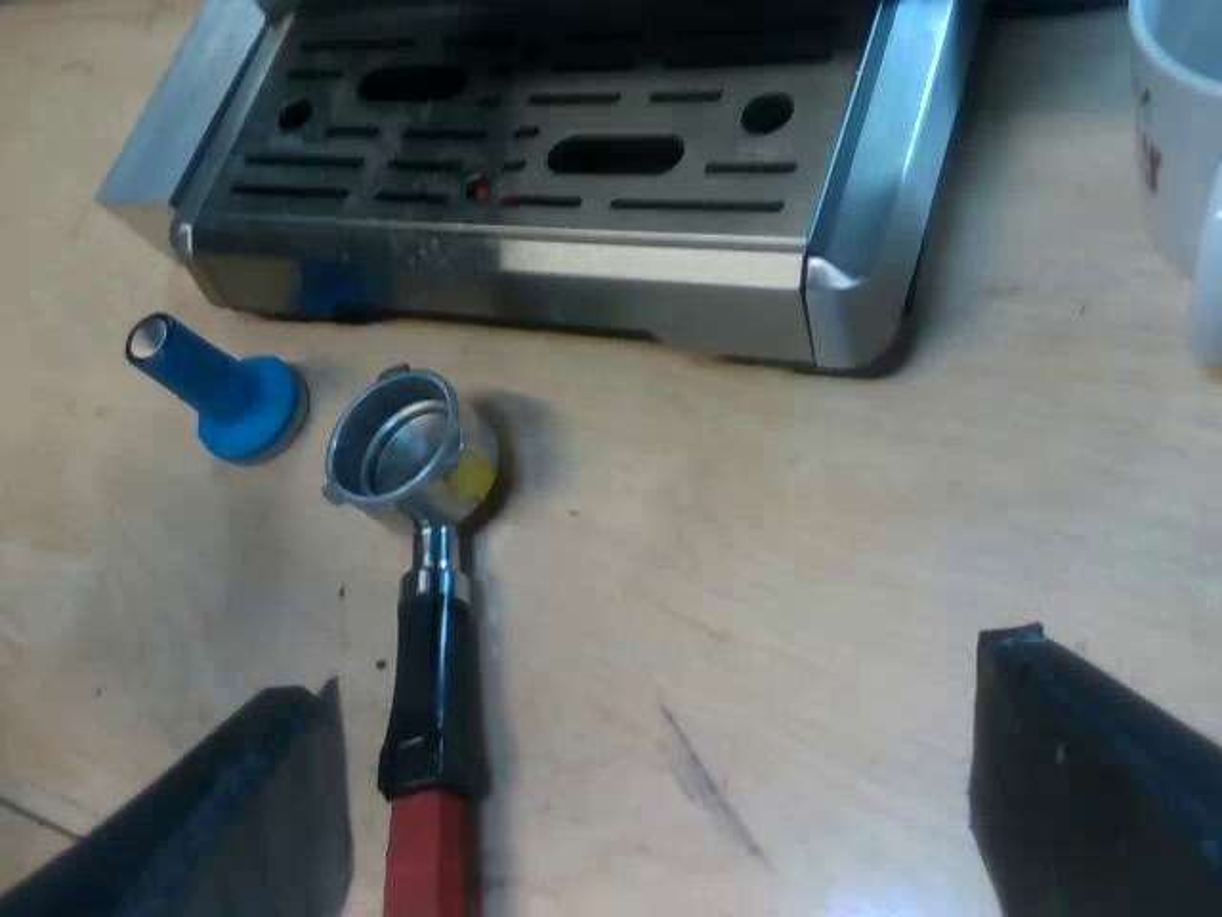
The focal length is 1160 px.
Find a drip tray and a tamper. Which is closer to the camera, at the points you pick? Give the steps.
Drip tray: pixel (554, 182), depth ≈ 43.7 cm
Tamper: pixel (220, 392), depth ≈ 49.0 cm
Depths: 43.7 < 49.0
Closer: drip tray
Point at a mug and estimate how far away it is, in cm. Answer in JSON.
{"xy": [1184, 134], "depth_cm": 32.8}
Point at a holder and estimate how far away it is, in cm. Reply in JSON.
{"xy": [430, 650], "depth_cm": 41.1}
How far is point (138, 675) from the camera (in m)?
0.489
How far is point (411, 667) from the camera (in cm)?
40.9
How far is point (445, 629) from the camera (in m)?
0.416
